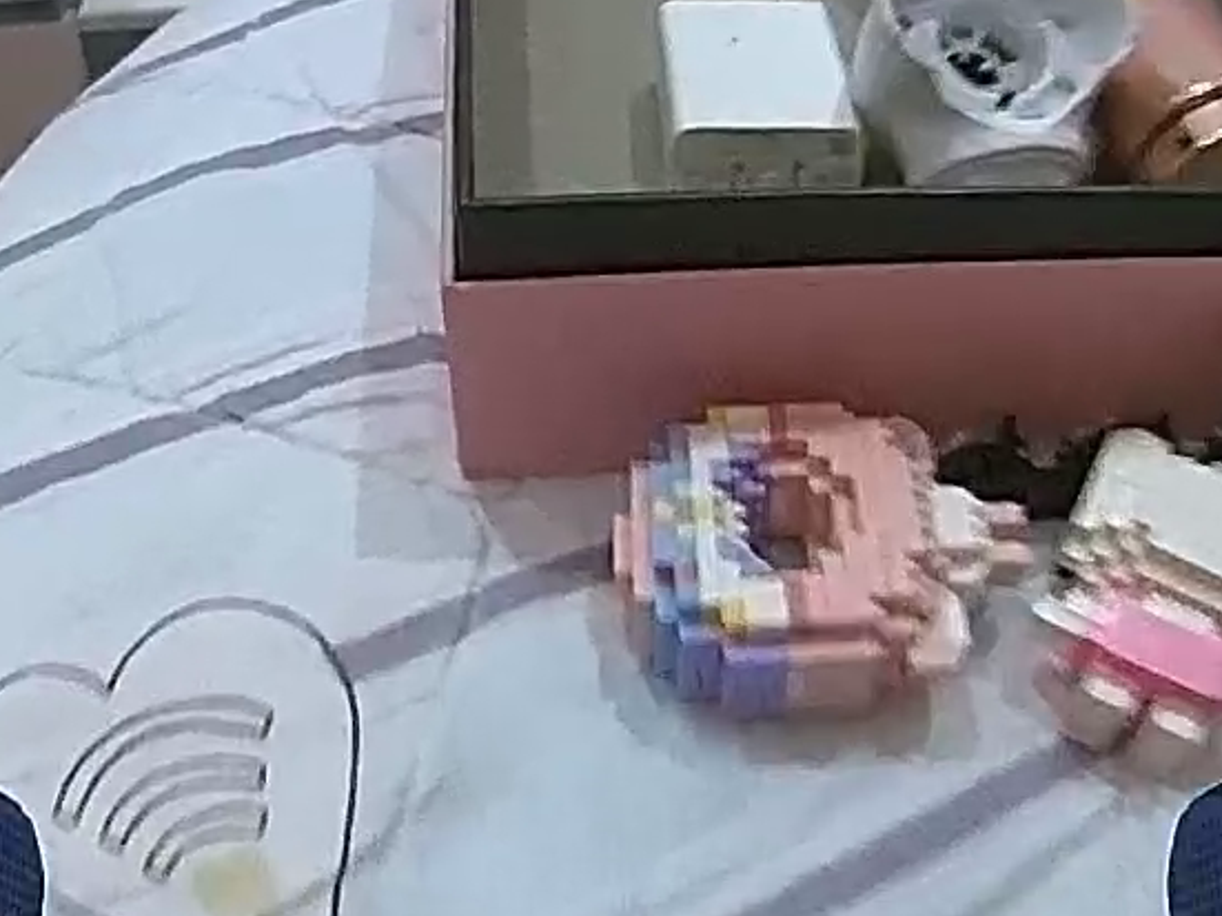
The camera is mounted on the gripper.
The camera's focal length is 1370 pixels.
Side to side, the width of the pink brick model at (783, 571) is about 2.3 inches.
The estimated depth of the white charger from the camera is 10.8 inches.
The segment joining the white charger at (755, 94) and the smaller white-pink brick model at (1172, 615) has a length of 5.3 inches.
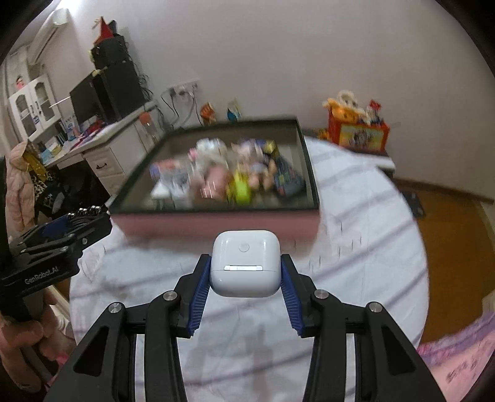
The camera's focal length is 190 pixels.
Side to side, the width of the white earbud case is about 1.6 inches.
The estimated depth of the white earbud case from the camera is 4.1 inches.
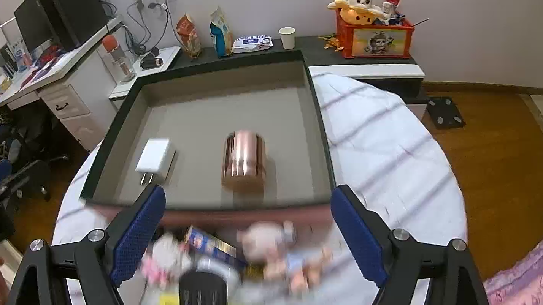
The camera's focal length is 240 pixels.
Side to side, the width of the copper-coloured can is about 1.7 inches.
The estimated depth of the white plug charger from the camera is 11.0 inches.
